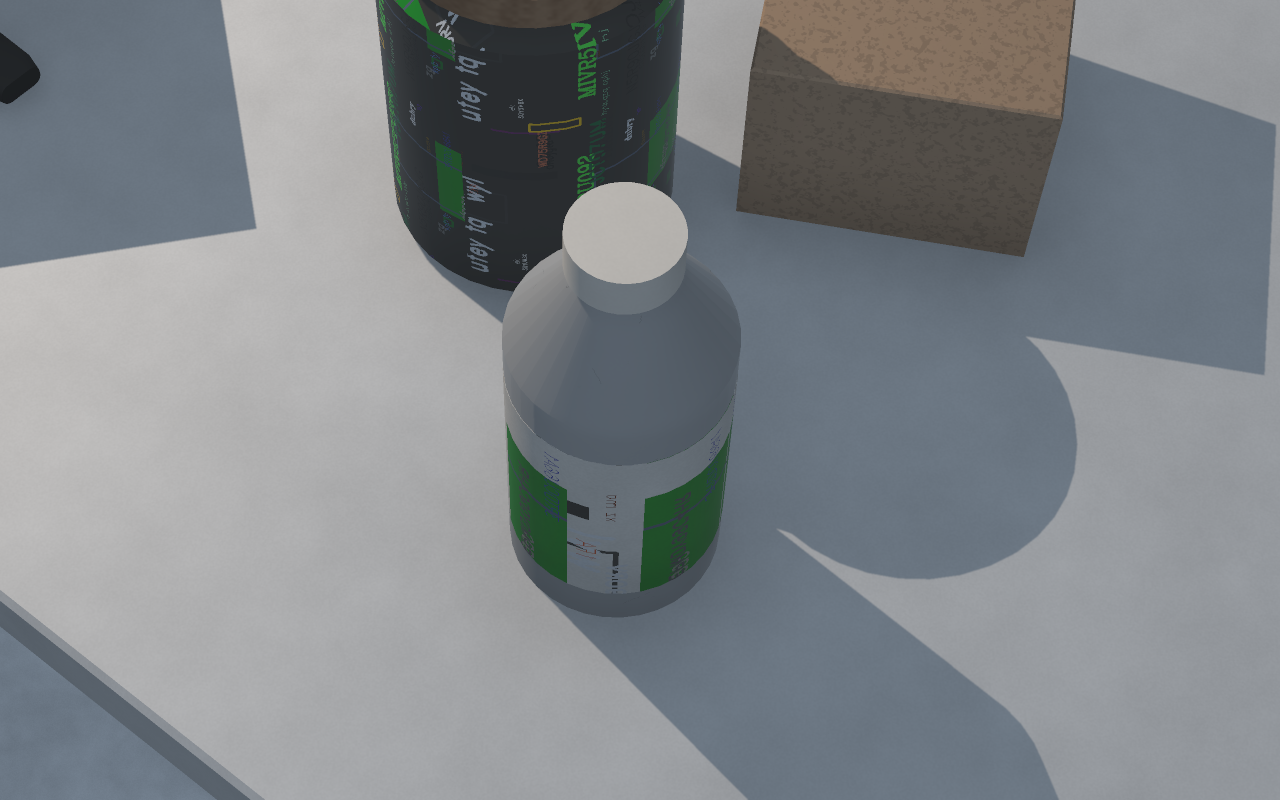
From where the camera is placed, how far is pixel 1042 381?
0.72 m

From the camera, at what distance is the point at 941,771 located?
0.65 meters

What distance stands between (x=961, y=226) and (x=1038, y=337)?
0.138 ft

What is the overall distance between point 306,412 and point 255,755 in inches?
4.34

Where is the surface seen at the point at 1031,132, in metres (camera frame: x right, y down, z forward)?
(0.114, -0.078, 0.689)

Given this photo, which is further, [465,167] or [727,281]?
[727,281]

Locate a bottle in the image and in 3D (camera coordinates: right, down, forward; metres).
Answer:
(618, 407), at (-0.005, 0.002, 0.582)

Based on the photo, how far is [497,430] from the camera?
0.70m

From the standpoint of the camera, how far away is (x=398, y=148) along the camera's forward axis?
0.70m

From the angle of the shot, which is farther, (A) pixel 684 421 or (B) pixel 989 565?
(B) pixel 989 565

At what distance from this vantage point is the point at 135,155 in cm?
75.3

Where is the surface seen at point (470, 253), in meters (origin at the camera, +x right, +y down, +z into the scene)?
(-0.051, -0.044, 0.711)

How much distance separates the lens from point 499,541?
0.68 m

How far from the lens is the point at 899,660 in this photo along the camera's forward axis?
66.6 cm

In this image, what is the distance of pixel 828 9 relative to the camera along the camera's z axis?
2.296 ft

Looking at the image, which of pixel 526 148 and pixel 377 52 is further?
pixel 377 52

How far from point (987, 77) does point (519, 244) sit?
0.15m

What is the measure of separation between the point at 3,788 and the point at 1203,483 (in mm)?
1100
